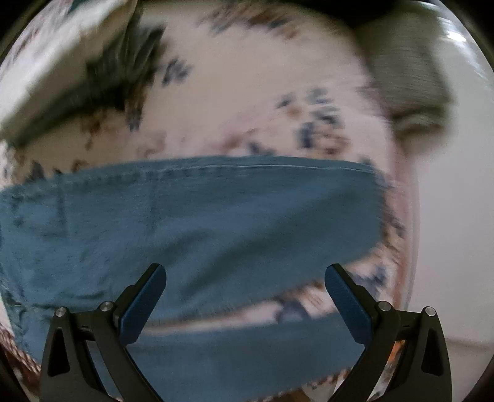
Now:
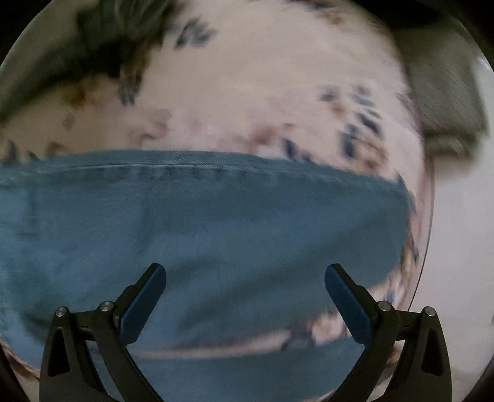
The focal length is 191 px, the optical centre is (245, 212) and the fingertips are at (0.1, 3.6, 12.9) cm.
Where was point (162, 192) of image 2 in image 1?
[164, 189]
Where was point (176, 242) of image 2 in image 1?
[177, 222]
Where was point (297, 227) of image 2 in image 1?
[268, 206]
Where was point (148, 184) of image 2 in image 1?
[154, 184]
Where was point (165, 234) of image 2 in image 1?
[167, 219]
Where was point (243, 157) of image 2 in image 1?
[219, 158]
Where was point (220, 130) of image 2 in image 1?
[201, 141]
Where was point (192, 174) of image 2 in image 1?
[184, 174]
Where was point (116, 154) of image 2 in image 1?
[128, 165]
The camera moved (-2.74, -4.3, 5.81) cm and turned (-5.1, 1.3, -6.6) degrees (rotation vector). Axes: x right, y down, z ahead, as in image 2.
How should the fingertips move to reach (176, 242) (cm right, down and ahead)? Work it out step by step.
In image 1: (177, 222)
Lens distortion: small
Corrected for the turn = (177, 222) rotated by (5.1, -1.3, 6.6) degrees = (172, 197)
Disparity in y = 197 − 242 = -45 px
Pixels from centre = 197 − 212 = -15 px
Depth = (focal length × move down − pixels from centre × move ahead) / disparity = (191 × (-4.3) − (-15) × 5.81) / (-45) = (-821.3 − (-87.15)) / (-45) = -734.15 / (-45) = 16.3 cm
Right of the camera ≈ -6.3 cm
Down from the camera ≈ 2.7 cm
Offset = (right, down, depth) − fingertips = (-6.3, 2.7, 16.3) − (0.1, 3.6, 12.9) = (-6.4, -0.9, 3.4) cm
Would closing now pinch that exact spot? no
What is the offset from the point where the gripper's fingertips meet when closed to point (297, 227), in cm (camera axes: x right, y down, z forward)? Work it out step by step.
In image 1: (268, 206)
Lens distortion: small
Corrected for the turn = (268, 206) rotated by (5.1, -1.3, 6.6) degrees = (265, 191)
Disparity in y = 191 − 227 = -36 px
Pixels from centre = 191 − 212 = -21 px
Depth = (focal length × move down − pixels from centre × move ahead) / disparity = (191 × (-4.3) − (-21) × 5.81) / (-36) = (-821.3 − (-122.01)) / (-36) = -699.29 / (-36) = 19.4 cm
Right of the camera = (x − centre x) × depth / focal length = (297 − 245) × 19.4 / 191 = 5.3 cm
Down from the camera = (y − centre y) × depth / focal length = (227 − 212) × 19.4 / 191 = 1.5 cm
Offset = (right, down, depth) − fingertips = (5.3, 1.5, 19.4) − (0.1, 3.6, 12.9) = (5.2, -2.1, 6.5) cm
Would closing now pinch that exact spot? no
